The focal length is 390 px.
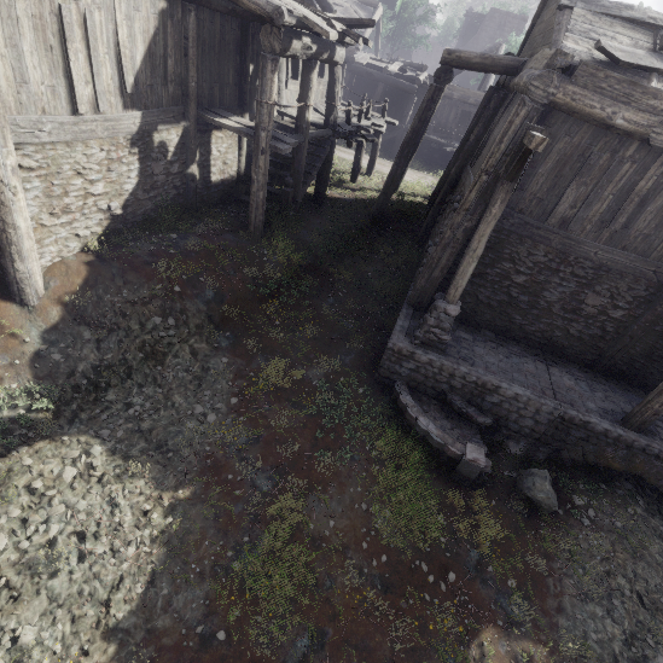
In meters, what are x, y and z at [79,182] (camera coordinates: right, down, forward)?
(-5.10, -2.99, 7.81)

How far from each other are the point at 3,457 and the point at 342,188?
50.8ft

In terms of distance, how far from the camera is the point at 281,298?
10.3 meters

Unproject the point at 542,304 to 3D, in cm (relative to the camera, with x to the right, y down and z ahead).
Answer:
(542, -67, 1002)

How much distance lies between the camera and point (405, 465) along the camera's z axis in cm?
791

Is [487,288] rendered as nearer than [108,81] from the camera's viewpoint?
No

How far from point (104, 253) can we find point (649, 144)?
455 inches

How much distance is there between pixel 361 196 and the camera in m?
17.4

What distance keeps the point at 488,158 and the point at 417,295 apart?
3552mm

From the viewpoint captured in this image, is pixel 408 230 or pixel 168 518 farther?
pixel 408 230

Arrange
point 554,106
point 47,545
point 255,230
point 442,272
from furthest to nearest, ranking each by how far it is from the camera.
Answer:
point 255,230
point 442,272
point 554,106
point 47,545

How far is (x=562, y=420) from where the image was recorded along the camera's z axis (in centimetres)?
851

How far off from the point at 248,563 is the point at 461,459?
4511mm

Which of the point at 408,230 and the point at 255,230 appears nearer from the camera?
the point at 255,230

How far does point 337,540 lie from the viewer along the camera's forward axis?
684cm

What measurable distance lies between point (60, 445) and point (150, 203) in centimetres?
607

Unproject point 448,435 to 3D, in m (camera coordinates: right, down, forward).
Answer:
(2.55, 2.27, 8.41)

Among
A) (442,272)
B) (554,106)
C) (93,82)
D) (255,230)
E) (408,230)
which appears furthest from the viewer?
(408,230)

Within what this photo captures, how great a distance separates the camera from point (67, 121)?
7.13 metres

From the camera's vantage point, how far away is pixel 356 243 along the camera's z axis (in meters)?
13.6

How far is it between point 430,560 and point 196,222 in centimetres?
981

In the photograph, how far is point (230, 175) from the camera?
12594 mm

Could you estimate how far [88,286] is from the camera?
8076 mm
